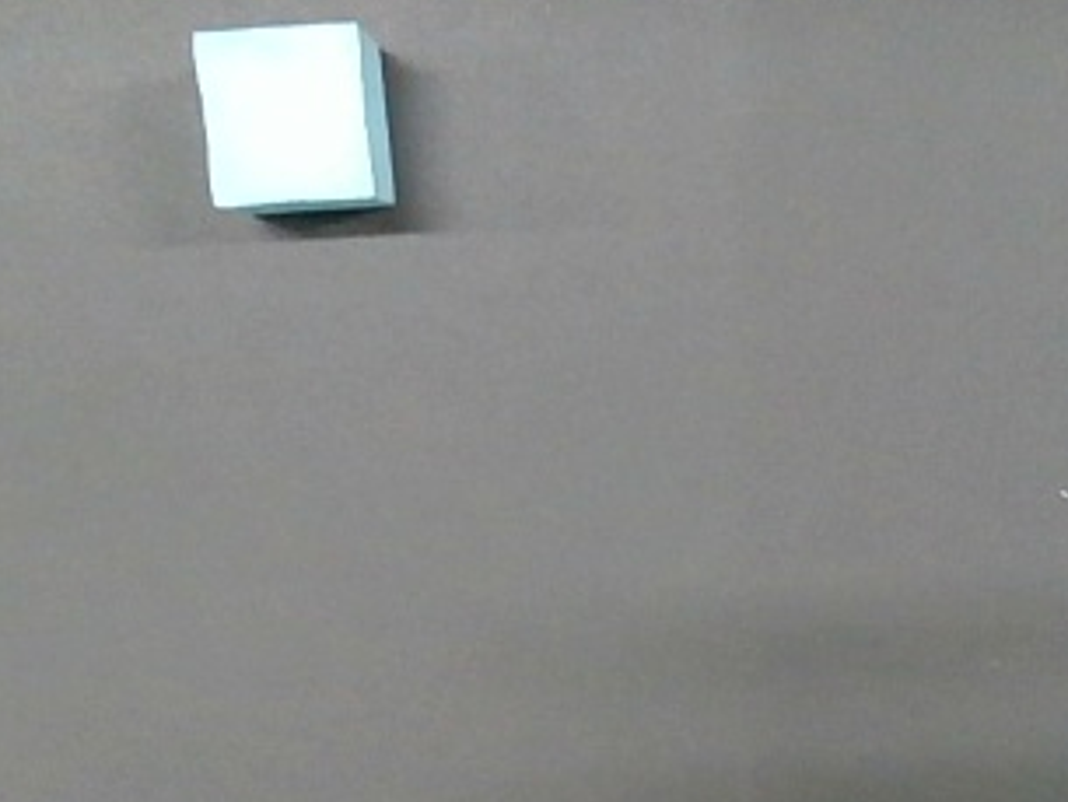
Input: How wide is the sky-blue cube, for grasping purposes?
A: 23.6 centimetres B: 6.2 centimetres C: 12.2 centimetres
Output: B
